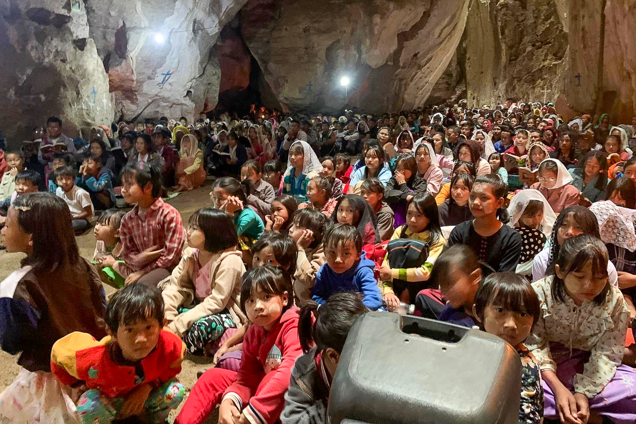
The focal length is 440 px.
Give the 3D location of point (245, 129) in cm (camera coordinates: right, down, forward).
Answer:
(-171, -195, 1031)

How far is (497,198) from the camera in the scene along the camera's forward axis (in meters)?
2.58

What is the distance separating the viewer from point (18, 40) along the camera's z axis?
7.47 metres

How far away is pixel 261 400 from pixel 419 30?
46.6ft

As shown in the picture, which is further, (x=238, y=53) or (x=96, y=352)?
(x=238, y=53)

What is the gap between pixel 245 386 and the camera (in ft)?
6.35

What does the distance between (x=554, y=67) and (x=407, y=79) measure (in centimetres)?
850

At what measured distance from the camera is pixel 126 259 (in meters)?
3.11

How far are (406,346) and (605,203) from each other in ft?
8.00

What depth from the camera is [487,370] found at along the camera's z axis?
826 mm

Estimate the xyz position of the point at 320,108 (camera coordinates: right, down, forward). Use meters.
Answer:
(0.08, -3.65, 15.46)

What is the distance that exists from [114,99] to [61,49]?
2.33 metres

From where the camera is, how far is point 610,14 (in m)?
8.48

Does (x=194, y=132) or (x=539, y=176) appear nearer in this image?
(x=539, y=176)

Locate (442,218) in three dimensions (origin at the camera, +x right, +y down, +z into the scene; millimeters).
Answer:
(1049, 56, 3686)

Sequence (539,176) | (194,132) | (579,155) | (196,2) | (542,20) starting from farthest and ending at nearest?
(542,20) > (196,2) > (194,132) > (579,155) > (539,176)

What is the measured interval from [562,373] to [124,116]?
11346 millimetres

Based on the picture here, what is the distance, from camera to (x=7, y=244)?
70.7 inches

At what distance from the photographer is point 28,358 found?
1731mm

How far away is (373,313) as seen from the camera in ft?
3.26

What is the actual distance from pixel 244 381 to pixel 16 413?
0.91 meters

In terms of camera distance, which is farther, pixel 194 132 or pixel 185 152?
pixel 194 132

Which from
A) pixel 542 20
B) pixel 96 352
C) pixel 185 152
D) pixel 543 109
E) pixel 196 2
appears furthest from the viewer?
pixel 542 20
